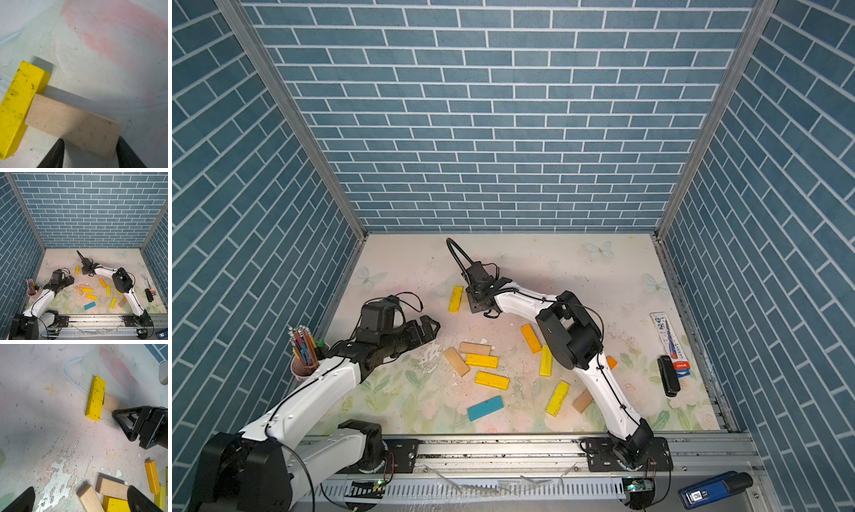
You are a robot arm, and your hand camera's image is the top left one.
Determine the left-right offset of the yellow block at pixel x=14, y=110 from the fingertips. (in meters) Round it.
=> The left-right offset of the yellow block at pixel x=14, y=110 with respect to the end effector is 0.08 meters to the left.
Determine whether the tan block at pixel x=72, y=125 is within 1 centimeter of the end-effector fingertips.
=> No.
